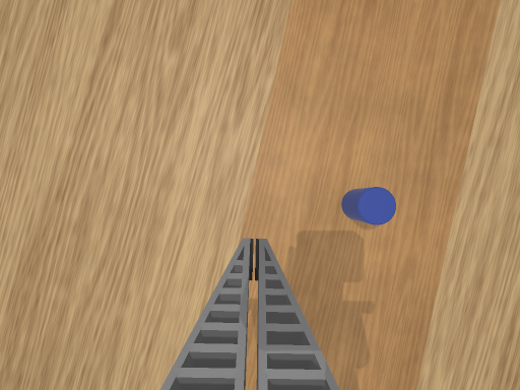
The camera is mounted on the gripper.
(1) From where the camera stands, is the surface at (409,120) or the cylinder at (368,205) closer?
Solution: The cylinder at (368,205)
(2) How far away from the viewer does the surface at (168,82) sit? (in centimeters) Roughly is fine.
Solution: Roughly 30 centimeters
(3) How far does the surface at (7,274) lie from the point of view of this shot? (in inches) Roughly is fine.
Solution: Roughly 12 inches
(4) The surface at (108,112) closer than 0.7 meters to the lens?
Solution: Yes
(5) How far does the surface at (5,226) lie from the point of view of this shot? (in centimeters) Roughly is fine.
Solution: Roughly 31 centimeters
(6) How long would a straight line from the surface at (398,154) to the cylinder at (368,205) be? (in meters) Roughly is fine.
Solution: Roughly 0.09 meters
